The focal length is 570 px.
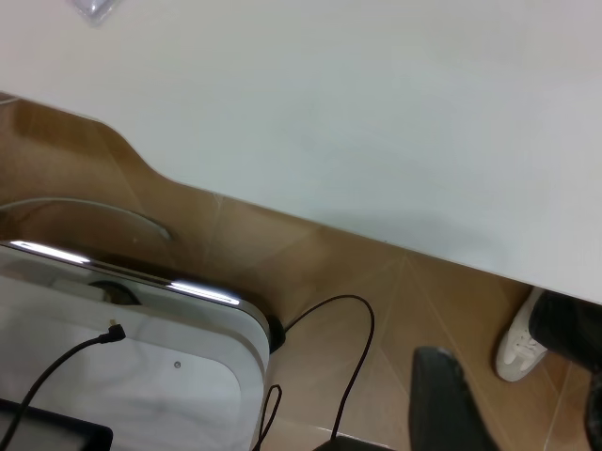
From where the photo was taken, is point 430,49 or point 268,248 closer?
point 430,49

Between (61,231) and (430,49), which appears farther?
(61,231)

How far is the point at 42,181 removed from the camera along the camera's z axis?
1.248 metres

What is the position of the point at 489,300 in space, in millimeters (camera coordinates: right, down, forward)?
(434, 157, 1291)

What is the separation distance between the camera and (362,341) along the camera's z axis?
50.97 inches

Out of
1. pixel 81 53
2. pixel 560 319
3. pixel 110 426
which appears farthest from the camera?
pixel 560 319

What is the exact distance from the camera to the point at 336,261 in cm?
127.6

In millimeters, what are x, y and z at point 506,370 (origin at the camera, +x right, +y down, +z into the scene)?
(464, 310, 1272)

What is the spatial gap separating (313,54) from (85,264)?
59.9 centimetres

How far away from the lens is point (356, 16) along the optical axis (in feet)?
1.219

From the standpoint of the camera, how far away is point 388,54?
14.79 inches

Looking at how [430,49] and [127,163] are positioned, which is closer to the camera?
[430,49]

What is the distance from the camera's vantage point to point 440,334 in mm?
1298

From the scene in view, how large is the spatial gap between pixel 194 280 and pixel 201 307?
47.0cm

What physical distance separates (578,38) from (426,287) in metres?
0.951

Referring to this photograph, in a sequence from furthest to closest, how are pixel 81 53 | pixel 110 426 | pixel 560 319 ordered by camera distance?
pixel 560 319 → pixel 110 426 → pixel 81 53

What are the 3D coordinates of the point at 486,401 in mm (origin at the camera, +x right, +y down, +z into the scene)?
(434, 391, 1314)

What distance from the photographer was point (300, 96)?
37.7 centimetres

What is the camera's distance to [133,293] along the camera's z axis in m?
0.809

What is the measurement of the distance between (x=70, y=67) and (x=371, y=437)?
3.782 ft

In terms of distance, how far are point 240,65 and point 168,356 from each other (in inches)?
16.44

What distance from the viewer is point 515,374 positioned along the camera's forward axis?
126.8 centimetres

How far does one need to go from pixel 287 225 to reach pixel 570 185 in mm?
897
